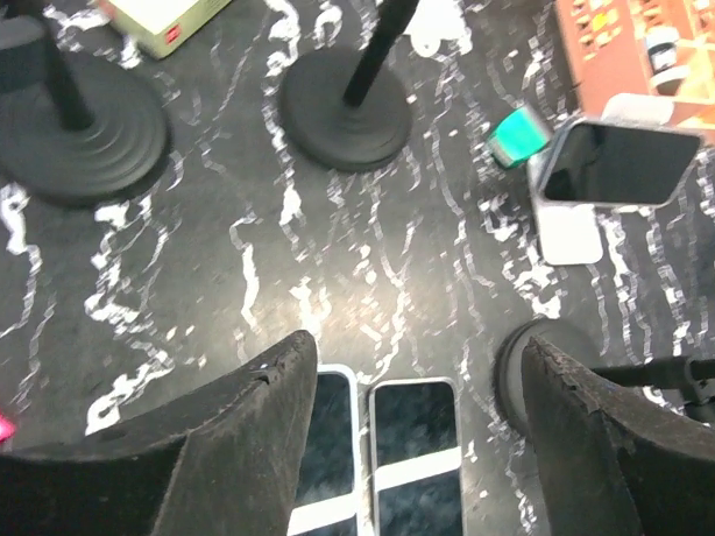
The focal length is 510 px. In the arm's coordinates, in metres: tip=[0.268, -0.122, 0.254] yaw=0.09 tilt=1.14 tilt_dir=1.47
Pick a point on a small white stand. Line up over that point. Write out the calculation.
Small white stand: at (573, 235)
Where the gripper would land: (293, 376)
Error right in the picture ~ 0.255 m
Error up in the picture ~ 0.138 m
Picture right, in the arm's axes = (cos(yaw), sin(yaw)) = (cos(0.09), sin(0.09)) = (0.996, 0.090)
Picture up, in the arm's axes = (-sin(yaw), cos(yaw)) = (-0.090, 0.996)
Move = error right * picture right + error up * picture up = 0.255 * (0.996, 0.090) + 0.138 * (-0.090, 0.996) = (0.242, 0.160) m
Goal = tip + move = (0.268, -0.122) + (0.242, 0.160) = (0.510, 0.038) m
Length of the move = sqrt(0.242**2 + 0.160**2) = 0.290 m
Lined up to begin with (within 0.02 m)? 0.290 >= 0.02, so no
